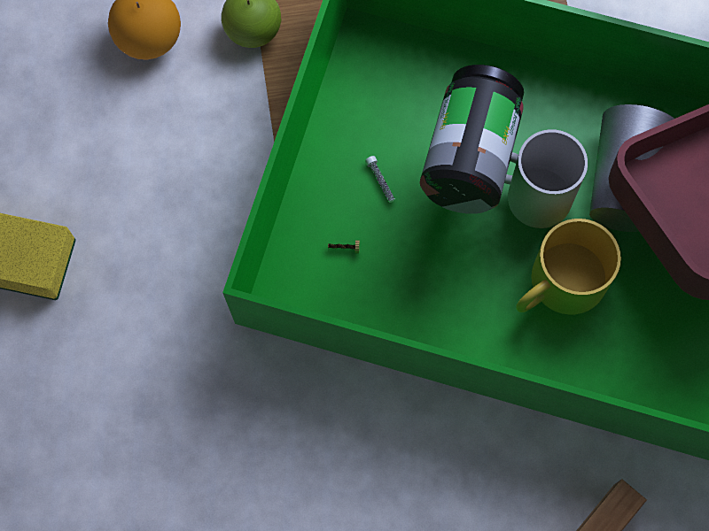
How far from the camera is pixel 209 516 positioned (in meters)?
1.311

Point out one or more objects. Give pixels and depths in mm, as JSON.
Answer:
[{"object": "mug", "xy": [572, 266], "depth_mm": 1376}]

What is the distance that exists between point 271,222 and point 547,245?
29.5 cm

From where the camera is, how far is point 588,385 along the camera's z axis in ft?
4.400

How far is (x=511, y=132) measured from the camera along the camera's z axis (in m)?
1.274

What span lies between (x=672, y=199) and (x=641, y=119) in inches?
3.72

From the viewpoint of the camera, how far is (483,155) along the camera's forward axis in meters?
1.243

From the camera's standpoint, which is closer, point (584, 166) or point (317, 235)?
point (584, 166)

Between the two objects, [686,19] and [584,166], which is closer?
[584,166]

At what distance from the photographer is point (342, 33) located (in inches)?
57.75

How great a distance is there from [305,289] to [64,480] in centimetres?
32.0

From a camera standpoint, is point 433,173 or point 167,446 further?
point 167,446

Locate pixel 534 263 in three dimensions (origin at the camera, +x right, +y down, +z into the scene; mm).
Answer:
(191, -2, 1355)

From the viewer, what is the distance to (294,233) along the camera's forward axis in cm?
139.5

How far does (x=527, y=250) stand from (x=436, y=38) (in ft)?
0.890

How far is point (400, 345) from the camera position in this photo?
124.5 cm

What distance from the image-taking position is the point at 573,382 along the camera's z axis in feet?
4.403

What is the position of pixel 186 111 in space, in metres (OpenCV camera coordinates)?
(-0.189, -0.174, 1.446)
